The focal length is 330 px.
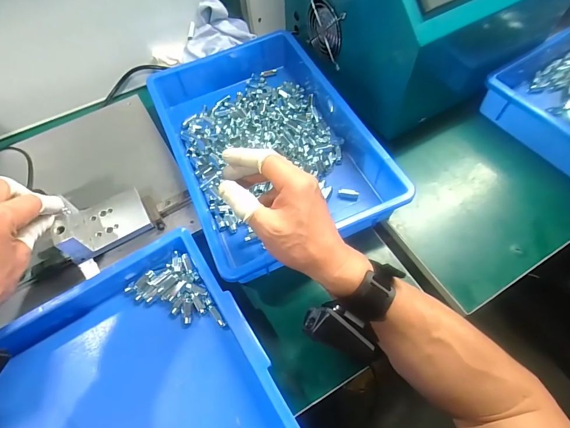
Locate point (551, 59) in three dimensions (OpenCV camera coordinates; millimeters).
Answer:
(444, -257, 550)

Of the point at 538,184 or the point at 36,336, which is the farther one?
the point at 538,184

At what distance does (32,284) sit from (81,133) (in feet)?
0.793

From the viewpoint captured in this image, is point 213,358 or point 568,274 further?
point 568,274

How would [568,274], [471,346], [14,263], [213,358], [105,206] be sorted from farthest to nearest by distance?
[568,274] → [105,206] → [213,358] → [471,346] → [14,263]

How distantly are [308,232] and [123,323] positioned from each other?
25.5 centimetres

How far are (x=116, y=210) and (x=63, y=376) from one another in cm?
18.9

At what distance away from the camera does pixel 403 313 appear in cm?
31.0

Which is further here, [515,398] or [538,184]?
[538,184]

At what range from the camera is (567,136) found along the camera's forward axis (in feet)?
1.377

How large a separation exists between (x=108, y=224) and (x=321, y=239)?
25.3 centimetres

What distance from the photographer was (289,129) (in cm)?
47.6

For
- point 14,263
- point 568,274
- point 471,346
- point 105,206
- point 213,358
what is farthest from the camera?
point 568,274

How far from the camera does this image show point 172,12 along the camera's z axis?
1.752 feet

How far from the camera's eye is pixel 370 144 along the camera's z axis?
42.7cm

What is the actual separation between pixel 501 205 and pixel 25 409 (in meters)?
0.608

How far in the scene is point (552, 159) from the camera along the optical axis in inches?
18.16

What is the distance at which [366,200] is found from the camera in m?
0.444

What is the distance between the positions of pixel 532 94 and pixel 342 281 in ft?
1.585

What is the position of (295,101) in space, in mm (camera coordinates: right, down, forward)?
(16, -182, 531)

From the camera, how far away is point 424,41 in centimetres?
35.6

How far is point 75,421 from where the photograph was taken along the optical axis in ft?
1.103

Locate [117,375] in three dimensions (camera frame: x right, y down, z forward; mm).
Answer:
(-181, 174, 356)
